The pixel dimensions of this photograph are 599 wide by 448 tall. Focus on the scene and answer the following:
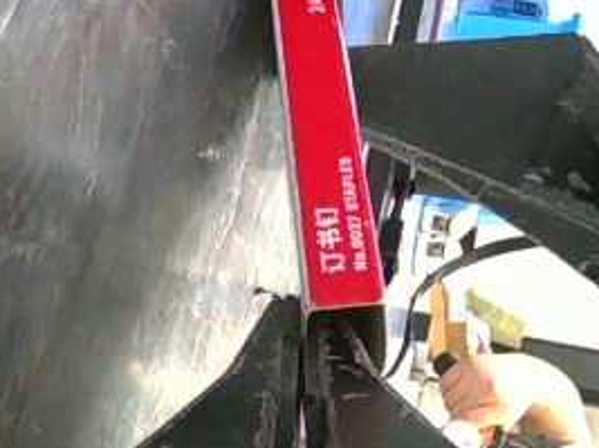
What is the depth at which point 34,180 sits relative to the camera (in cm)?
9.5

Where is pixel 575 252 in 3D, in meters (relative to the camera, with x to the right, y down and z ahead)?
(0.057, 0.006, 0.182)

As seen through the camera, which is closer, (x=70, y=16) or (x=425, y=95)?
(x=70, y=16)

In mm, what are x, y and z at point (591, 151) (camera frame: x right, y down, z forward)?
(62, -16, 186)

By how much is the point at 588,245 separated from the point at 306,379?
0.089 metres

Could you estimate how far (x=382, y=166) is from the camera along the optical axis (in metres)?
0.386

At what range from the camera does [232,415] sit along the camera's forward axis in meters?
0.093

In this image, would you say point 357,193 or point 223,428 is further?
point 357,193

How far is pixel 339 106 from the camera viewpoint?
0.445 feet

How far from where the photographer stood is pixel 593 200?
0.582 feet

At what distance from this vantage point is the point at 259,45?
176mm

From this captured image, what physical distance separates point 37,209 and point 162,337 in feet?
0.184

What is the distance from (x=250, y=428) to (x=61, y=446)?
0.128ft

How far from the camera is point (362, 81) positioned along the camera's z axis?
0.193 m

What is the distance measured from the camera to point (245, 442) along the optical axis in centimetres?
8.3

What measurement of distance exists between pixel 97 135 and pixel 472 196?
99 mm

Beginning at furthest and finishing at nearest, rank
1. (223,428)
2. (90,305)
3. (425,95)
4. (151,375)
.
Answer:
1. (425,95)
2. (151,375)
3. (90,305)
4. (223,428)

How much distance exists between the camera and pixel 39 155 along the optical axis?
0.312 feet

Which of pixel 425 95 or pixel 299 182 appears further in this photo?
pixel 425 95

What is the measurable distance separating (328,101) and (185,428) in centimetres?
6.4

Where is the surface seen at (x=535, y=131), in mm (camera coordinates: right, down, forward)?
(51, -20, 188)

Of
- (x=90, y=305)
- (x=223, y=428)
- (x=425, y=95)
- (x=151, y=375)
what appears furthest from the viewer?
(x=425, y=95)
